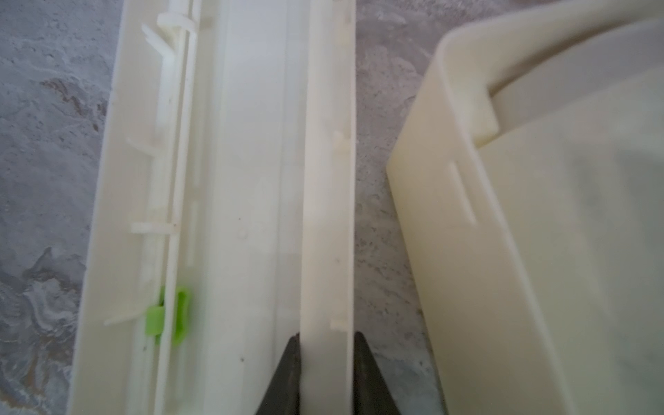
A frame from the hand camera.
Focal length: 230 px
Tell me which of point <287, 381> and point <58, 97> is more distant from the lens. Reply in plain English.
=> Point <58, 97>.
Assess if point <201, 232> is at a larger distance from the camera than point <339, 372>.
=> yes
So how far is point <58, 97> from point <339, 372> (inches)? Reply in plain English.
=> It's about 7.4 in.
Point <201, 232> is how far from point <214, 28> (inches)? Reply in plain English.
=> That's roughly 3.7 in.
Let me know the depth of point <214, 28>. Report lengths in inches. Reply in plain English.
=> The camera is 4.6 in from point <214, 28>.
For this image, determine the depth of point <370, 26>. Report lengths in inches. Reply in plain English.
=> I'd say 4.7 in.
